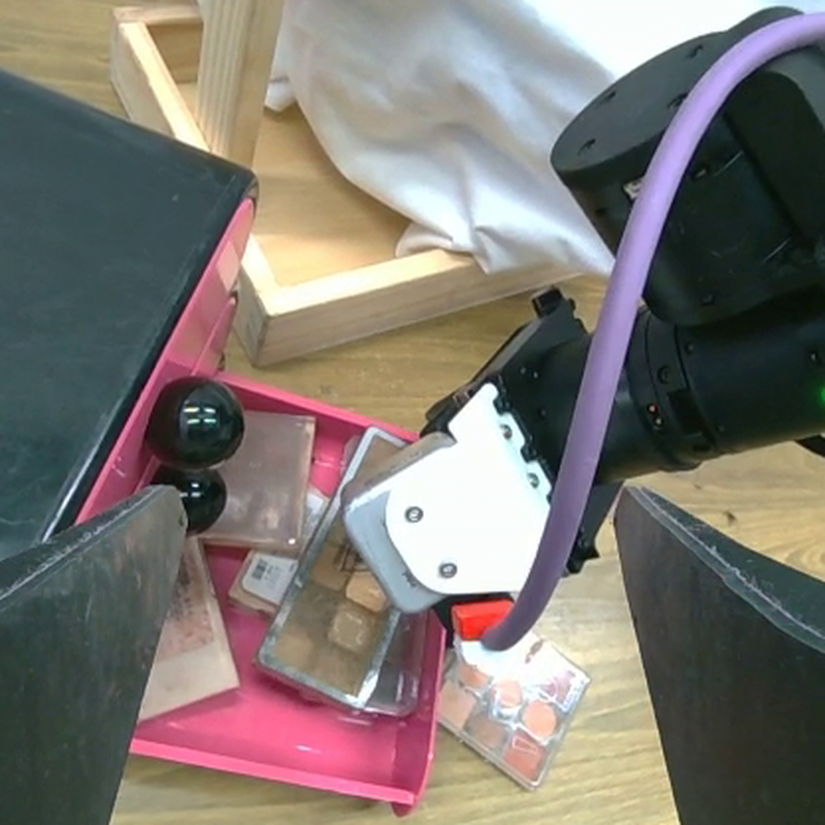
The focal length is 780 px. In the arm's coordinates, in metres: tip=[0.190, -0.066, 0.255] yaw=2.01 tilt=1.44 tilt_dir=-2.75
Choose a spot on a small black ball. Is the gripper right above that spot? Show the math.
Small black ball: at (194, 430)
Where the gripper would land: (243, 723)
Gap right in the image ≈ -0.041 m
Gap up in the image ≈ 0.057 m
Image right, in the arm's axes = (cos(yaw), sin(yaw)) = (cos(2.01), sin(2.01)) = (-0.425, 0.905)
Image up, in the arm's axes = (-sin(yaw), cos(yaw)) = (-0.905, -0.425)
Move = gap right × image right + gap up × image up = -0.041 × (-0.425, 0.905) + 0.057 × (-0.905, -0.425) = (-0.034, -0.061) m
Target = tip + move = (0.190, -0.066) + (-0.034, -0.061) = (0.156, -0.127) m
Length of the move = √((-0.034)² + (-0.061)²) = 0.070 m
Lined up (within 0.02 m)? 0.070 ≥ 0.02, so no
